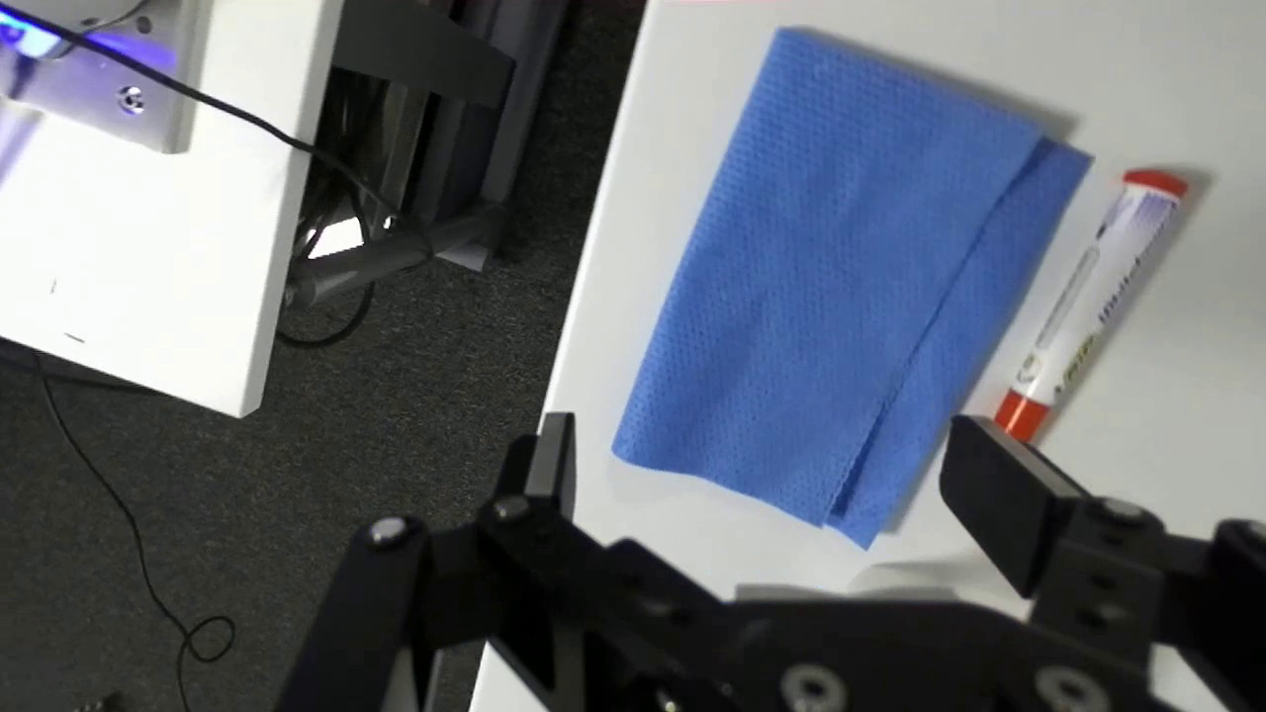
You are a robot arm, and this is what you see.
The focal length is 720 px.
- Guess how far the folded blue cloth is from the lens.
- About 30.6 centimetres from the camera.
- Measure longest side of the folded blue cloth.
- I'd guess 19.1 centimetres.
- Is the width of the folded blue cloth above 7 centimetres? True or false?
- true
